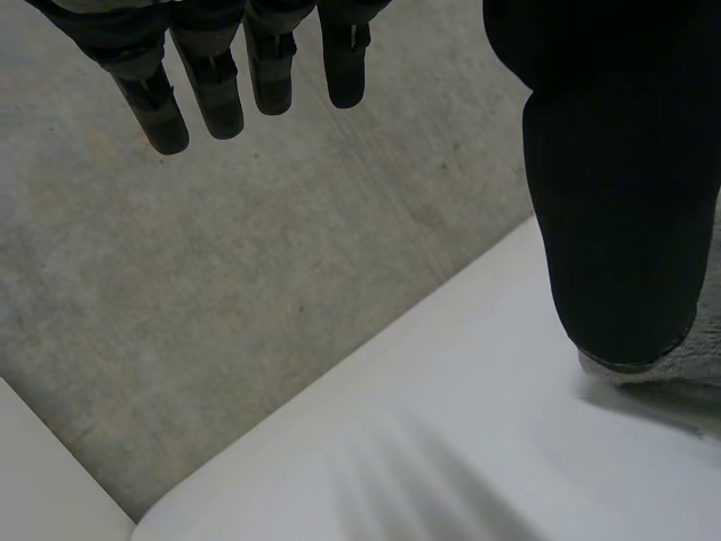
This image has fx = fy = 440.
Point (118, 383) is at a depth of 603 mm.
The camera depth at point (25, 365) is 577 mm.
In the comparison between point (353, 147) and point (412, 361), the closer to the camera is point (412, 361).
